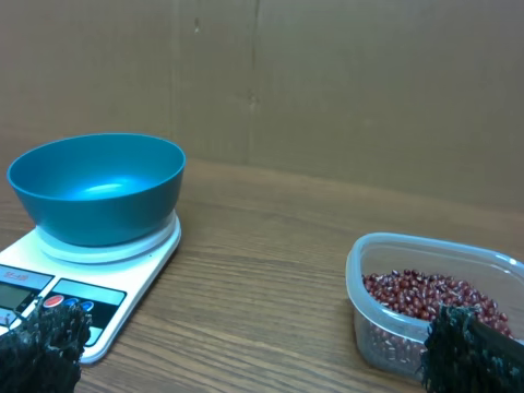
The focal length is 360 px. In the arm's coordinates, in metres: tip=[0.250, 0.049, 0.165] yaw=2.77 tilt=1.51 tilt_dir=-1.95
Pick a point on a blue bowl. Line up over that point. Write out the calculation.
Blue bowl: pixel (95, 181)
Spot straight below the gripper: below the picture
Gap right in the picture ≈ -0.193 m
Gap up in the picture ≈ 0.317 m
Picture right, in the arm's axes = (cos(yaw), sin(yaw)) = (cos(2.77), sin(2.77)) = (-0.932, 0.363)
Picture up, in the arm's axes = (-sin(yaw), cos(yaw)) = (-0.363, -0.932)
Move = gap right · picture right + gap up · picture up = -0.193 · (-0.932, 0.363) + 0.317 · (-0.363, -0.932) = (0.065, -0.366) m
Target = tip + move = (0.250, 0.049) + (0.065, -0.366) = (0.315, -0.317) m
Distance to move = √(0.065² + (-0.366)²) = 0.372 m
Lined up before moving (within 0.02 m)? 0.372 ≥ 0.02, so no
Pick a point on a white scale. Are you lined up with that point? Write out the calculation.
White scale: pixel (95, 277)
Spot straight below the gripper: below the picture
Gap right in the picture ≈ -0.142 m
Gap up in the picture ≈ 0.184 m
Picture right, in the arm's axes = (cos(yaw), sin(yaw)) = (cos(2.77), sin(2.77)) = (-0.932, 0.363)
Picture up, in the arm's axes = (-sin(yaw), cos(yaw)) = (-0.363, -0.932)
Move = gap right · picture right + gap up · picture up = -0.142 · (-0.932, 0.363) + 0.184 · (-0.363, -0.932) = (0.066, -0.223) m
Target = tip + move = (0.250, 0.049) + (0.066, -0.223) = (0.316, -0.174) m
Distance to move = √(0.066² + (-0.223)²) = 0.233 m
Lined up (within 0.02 m)? 0.233 ≥ 0.02, so no
